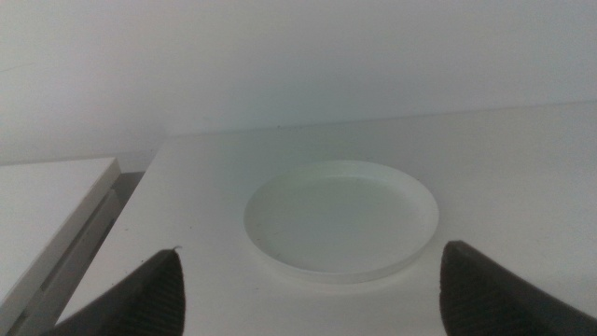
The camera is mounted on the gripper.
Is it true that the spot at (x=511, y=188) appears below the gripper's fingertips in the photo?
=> No.
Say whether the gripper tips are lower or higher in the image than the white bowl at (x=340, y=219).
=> Lower.
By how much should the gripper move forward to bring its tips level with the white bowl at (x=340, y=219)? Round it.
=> Approx. 26 centimetres.
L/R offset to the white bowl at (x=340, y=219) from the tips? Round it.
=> 4 centimetres right.
